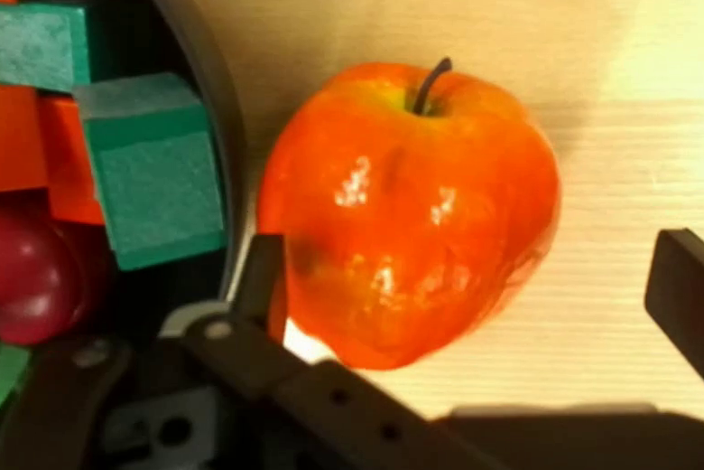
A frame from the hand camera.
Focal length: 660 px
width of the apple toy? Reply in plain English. Best guess: 8.1 centimeters.
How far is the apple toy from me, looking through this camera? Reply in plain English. 16.7 centimeters.
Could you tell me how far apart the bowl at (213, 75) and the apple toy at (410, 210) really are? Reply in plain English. 6.9 centimeters
